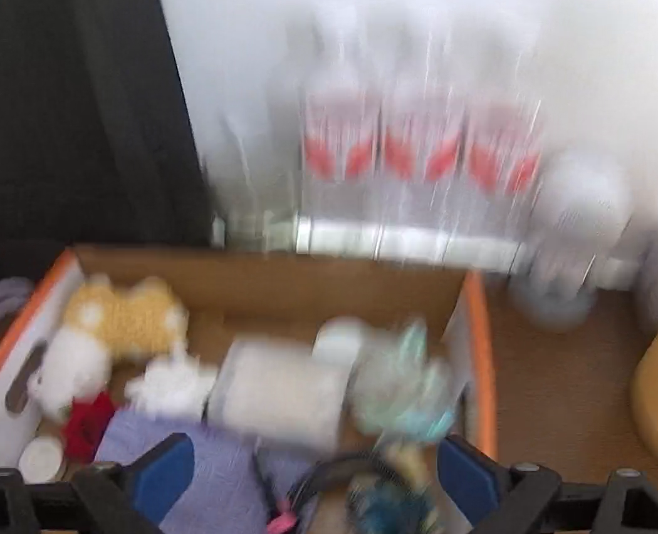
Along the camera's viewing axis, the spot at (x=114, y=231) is 36.4 cm out.
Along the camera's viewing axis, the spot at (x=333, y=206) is 38.9 cm out.
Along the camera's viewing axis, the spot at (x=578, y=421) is 30.4 cm out.
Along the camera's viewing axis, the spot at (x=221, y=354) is 36.0 cm out.
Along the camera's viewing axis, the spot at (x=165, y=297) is 34.7 cm out.
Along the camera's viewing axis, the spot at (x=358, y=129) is 34.4 cm out.
